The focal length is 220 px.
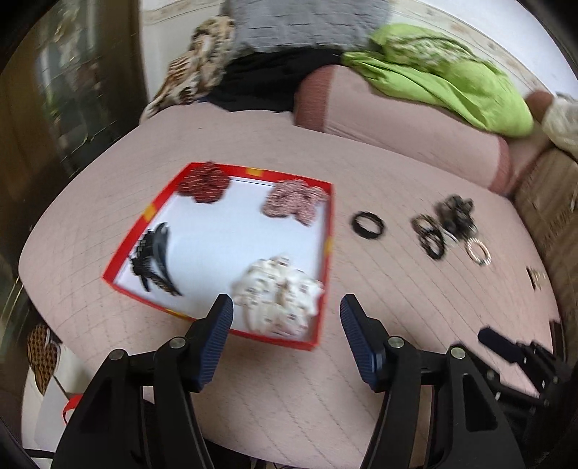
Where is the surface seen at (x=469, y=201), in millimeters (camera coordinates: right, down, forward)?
(369, -81, 334)

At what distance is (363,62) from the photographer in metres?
0.474

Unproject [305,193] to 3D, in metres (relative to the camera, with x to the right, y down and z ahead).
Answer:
(0.026, -0.072, 0.322)

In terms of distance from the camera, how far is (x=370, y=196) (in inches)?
15.53

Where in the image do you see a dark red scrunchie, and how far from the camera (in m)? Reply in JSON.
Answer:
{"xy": [204, 182], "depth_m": 0.324}

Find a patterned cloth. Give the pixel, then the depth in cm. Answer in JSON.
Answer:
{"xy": [195, 72], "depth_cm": 57.8}

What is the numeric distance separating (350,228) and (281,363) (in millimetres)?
223

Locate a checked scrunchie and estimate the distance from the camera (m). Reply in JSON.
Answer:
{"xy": [294, 202], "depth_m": 0.316}

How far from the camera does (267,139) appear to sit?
51.1cm

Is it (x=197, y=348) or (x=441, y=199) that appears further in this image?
(x=441, y=199)

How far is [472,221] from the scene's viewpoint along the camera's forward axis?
329mm

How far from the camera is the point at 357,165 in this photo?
0.462 m

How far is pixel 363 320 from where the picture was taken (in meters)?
0.090

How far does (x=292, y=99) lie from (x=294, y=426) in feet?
2.596

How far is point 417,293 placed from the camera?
26.6 cm

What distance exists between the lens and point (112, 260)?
0.218m

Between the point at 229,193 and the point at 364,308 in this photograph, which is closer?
the point at 364,308

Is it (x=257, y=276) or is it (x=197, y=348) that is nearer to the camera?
(x=197, y=348)

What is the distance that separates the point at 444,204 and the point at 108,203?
67.8 cm

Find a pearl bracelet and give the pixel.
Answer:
[479,253]

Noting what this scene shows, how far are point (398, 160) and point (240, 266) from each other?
500 mm

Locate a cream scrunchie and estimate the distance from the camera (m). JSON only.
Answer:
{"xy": [278, 294], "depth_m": 0.215}

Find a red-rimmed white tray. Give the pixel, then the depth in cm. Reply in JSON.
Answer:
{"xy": [126, 245], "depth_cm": 24.5}
